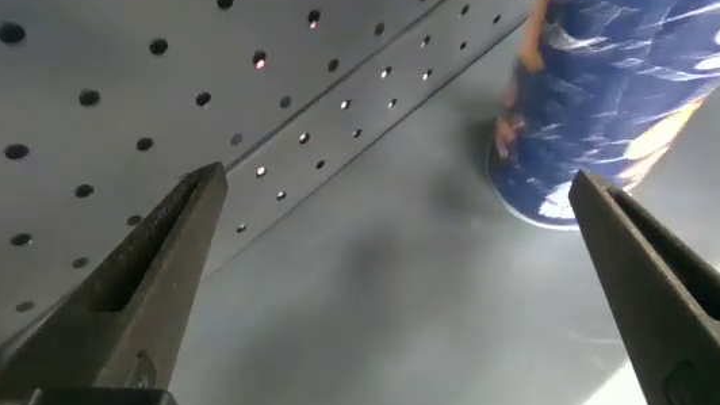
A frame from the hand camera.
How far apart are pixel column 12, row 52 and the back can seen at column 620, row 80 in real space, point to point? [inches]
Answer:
It's about 6.4 inches.
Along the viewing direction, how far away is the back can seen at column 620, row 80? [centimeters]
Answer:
The camera is 12.9 centimeters from the back can seen at column 620, row 80.
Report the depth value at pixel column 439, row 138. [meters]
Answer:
Depth: 0.231 meters.
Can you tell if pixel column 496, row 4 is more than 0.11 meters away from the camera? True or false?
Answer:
true
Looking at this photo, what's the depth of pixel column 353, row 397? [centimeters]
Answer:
Estimated at 18.5 centimeters.
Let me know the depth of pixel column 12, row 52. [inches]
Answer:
About 4.3 inches.
